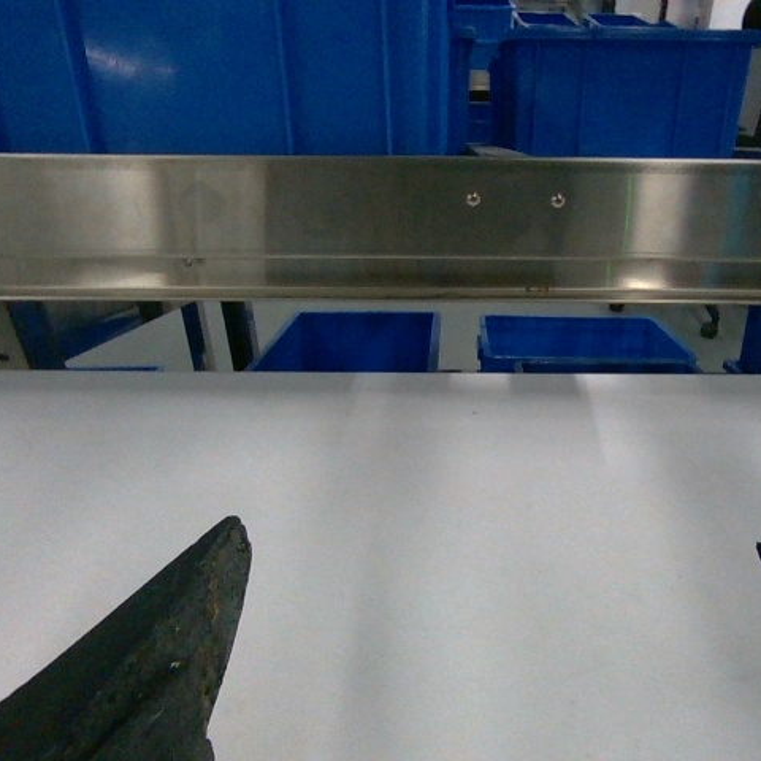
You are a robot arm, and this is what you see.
Q: Are my fingertips within 80 cm of the steel rail at pixel (x=447, y=221)? Yes or no?
A: yes
